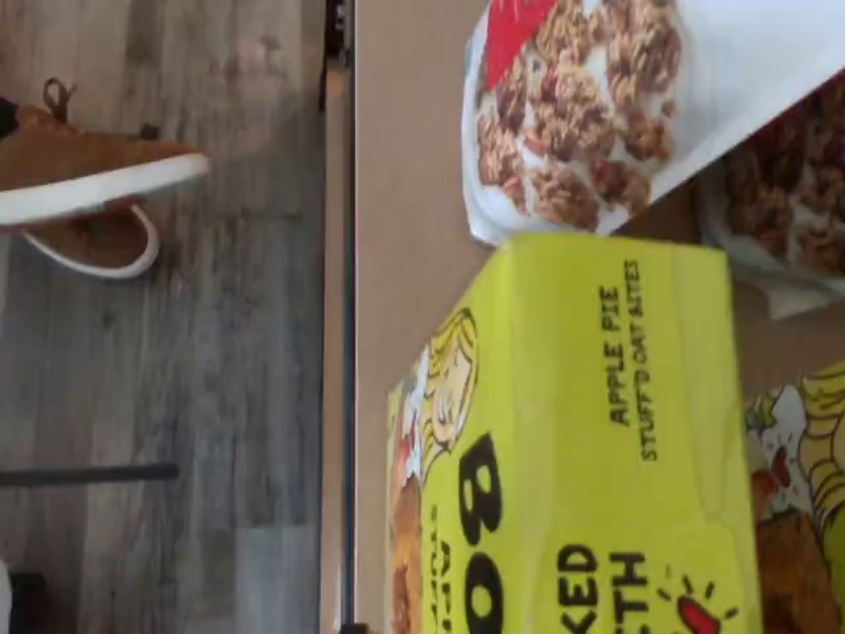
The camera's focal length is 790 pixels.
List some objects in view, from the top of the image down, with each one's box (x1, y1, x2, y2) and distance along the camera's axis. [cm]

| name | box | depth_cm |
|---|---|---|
| white granola bag | [461, 0, 845, 244] | 24.9 |
| white granola bag | [698, 71, 845, 313] | 29.9 |
| brown shoe | [0, 99, 209, 226] | 88.8 |
| brown shoe | [22, 202, 160, 280] | 100.3 |
| yellow snack box | [384, 234, 760, 634] | 14.7 |

